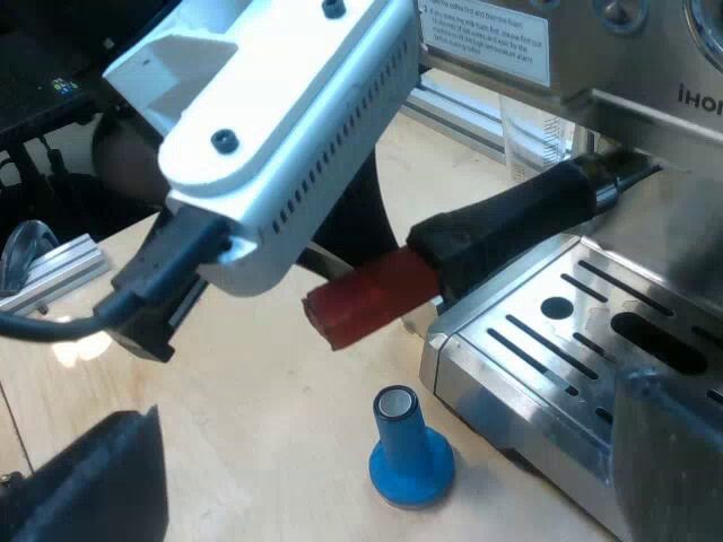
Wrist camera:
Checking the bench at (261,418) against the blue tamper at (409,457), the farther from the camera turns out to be the bench.
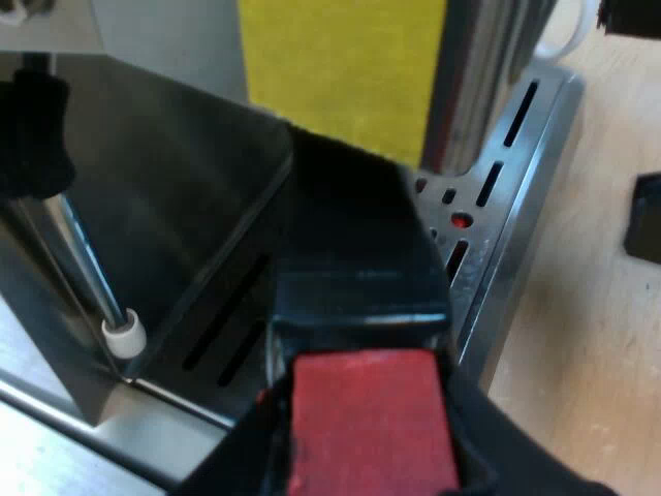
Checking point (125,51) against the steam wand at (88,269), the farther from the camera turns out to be the steam wand at (88,269).
